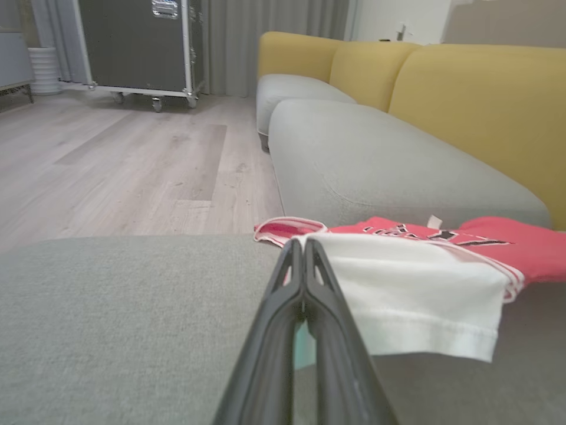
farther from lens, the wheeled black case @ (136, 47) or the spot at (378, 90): The wheeled black case @ (136, 47).
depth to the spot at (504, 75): 0.83 m.
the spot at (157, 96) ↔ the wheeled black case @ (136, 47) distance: 0.34 m.
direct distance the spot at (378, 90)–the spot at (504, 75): 0.81 m.
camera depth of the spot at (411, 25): 1.83 m.
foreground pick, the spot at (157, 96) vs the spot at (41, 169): The spot at (41, 169).
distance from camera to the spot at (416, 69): 1.28 m.
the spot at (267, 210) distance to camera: 1.14 m.
